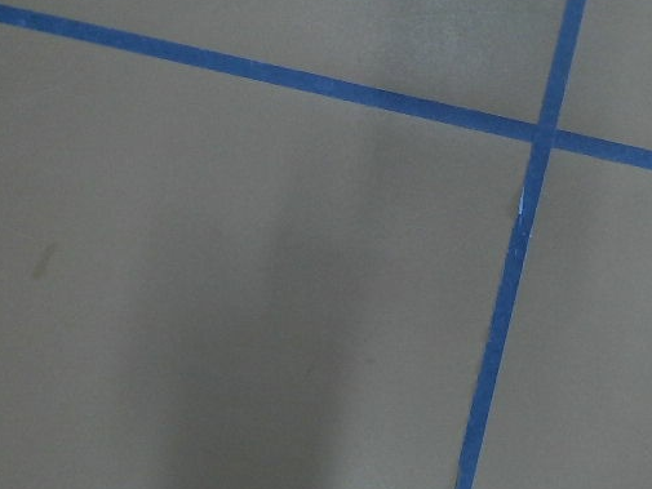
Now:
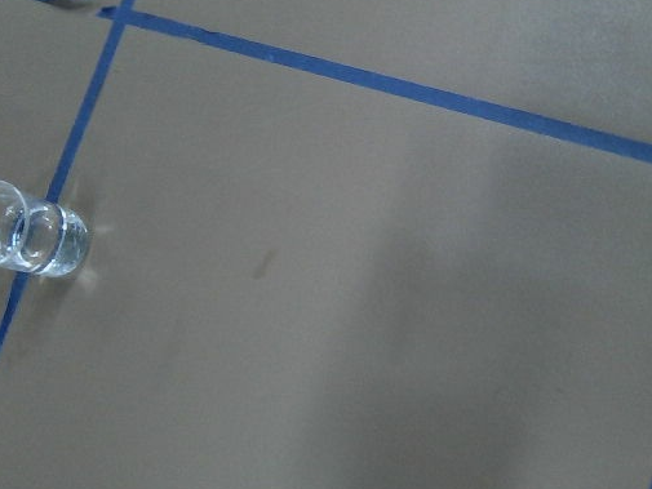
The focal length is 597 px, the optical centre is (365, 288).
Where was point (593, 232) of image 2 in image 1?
[390, 198]
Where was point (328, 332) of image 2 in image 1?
[126, 328]
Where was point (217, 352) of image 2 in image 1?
[3, 365]
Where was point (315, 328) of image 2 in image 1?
[111, 326]
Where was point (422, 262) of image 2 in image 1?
[220, 243]
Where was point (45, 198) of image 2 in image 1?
out of view
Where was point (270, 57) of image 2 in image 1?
[22, 21]
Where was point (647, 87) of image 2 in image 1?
[432, 41]
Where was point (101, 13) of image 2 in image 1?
out of view
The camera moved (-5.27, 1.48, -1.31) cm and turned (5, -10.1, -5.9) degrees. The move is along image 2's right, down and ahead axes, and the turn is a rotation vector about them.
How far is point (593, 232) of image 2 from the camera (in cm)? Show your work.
Same point in image 1: (390, 198)
Lens distortion: small
With the camera's turn undone = (390, 198) rotated by (-5, 10.1, 5.9) degrees = (503, 258)
Parallax in x = 503 − 593 = -90 px
Pixels from centre = 503 − 365 = 138 px
Depth = (focal length × move right − pixels from centre × move ahead) ÷ parallax = (597 × (-5.27) − 138 × (-1.31)) ÷ (-90) = (-3146.19 − (-180.78)) ÷ (-90) = -2965.41 ÷ (-90) = 32.9 cm
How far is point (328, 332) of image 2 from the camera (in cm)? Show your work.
Same point in image 1: (126, 328)
Lens distortion: small
With the camera's turn undone = (126, 328) rotated by (-5, 10.1, 5.9) degrees = (234, 359)
Parallax in x = 234 − 328 = -94 px
Pixels from centre = 234 − 365 = -131 px
Depth = (focal length × move right − pixels from centre × move ahead) ÷ parallax = (597 × (-5.27) − (-131) × (-1.31)) ÷ (-94) = (-3146.19 − 171.61) ÷ (-94) = -3317.8 ÷ (-94) = 35.3 cm
